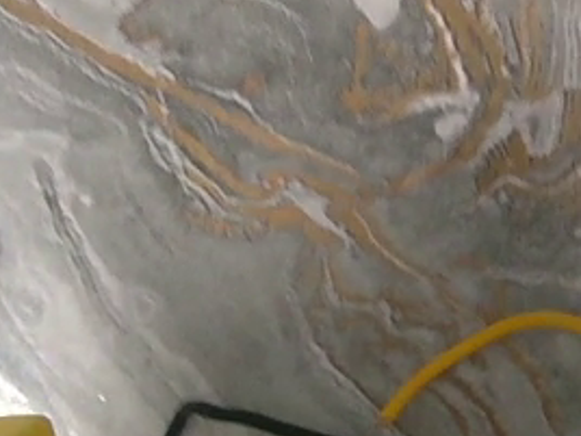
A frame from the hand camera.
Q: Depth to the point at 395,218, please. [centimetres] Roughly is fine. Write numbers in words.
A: eleven centimetres
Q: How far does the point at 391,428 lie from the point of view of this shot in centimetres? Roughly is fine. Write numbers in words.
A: twelve centimetres
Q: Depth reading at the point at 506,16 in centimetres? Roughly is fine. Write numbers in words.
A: eleven centimetres
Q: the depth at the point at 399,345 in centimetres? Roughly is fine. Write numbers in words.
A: twelve centimetres
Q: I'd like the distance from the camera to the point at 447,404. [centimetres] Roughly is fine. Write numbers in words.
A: eleven centimetres
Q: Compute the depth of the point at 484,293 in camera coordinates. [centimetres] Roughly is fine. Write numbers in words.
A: eleven centimetres
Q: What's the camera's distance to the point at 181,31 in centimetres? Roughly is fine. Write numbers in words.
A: twelve centimetres
